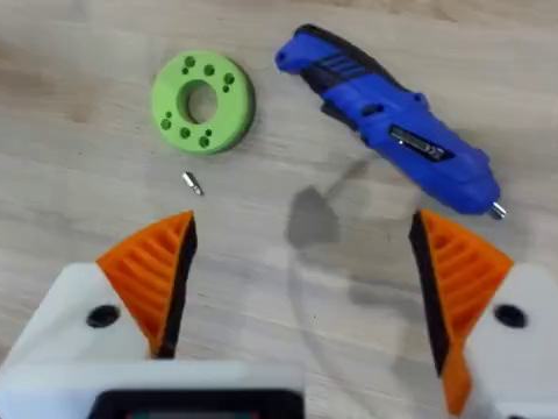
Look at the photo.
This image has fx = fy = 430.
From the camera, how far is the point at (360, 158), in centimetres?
35.8cm
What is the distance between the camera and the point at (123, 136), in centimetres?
40.7cm
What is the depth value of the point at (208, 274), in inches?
15.8in
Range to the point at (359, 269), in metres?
0.368m
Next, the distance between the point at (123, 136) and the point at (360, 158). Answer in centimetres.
22.3cm
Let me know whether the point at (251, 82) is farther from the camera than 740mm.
No
